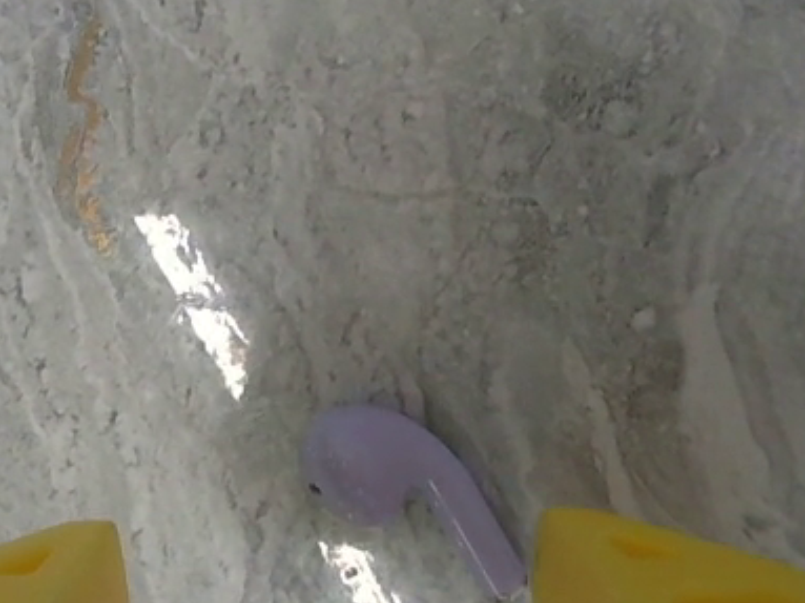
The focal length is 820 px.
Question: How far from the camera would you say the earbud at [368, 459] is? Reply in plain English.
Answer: Measured from the camera, the earbud at [368, 459] is 101 mm away.

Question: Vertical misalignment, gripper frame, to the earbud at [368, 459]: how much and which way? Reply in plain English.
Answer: Measured in the wrist cam image, the earbud at [368, 459]'s vertical distance from the end effector's aim line is 5 mm up.

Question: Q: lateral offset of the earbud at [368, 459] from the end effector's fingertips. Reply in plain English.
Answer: Measured sideways from the fingers, the position of the earbud at [368, 459] is 5 mm right.

